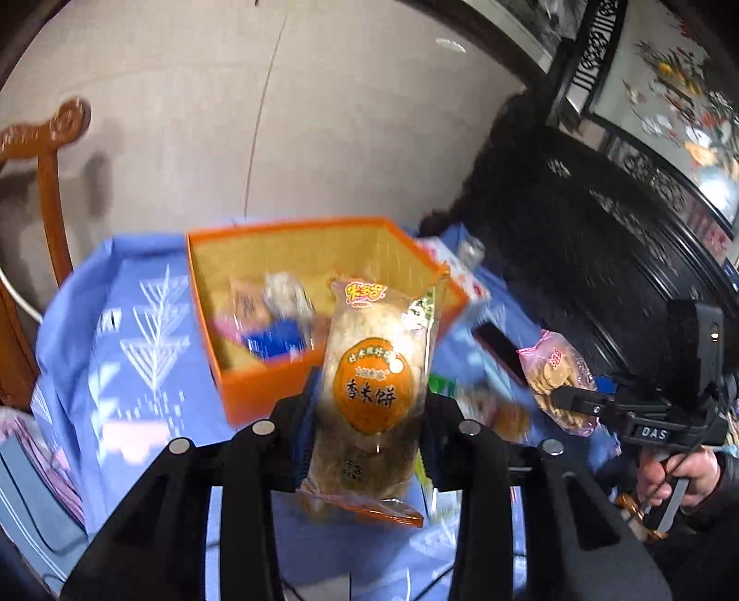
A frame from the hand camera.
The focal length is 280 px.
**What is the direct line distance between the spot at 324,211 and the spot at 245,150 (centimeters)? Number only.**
21.7

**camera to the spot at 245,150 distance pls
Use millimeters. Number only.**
396

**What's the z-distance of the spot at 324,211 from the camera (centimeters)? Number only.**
56.6

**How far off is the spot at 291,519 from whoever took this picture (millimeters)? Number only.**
217

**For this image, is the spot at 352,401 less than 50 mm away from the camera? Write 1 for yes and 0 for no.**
0

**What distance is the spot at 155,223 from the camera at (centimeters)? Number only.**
39.8

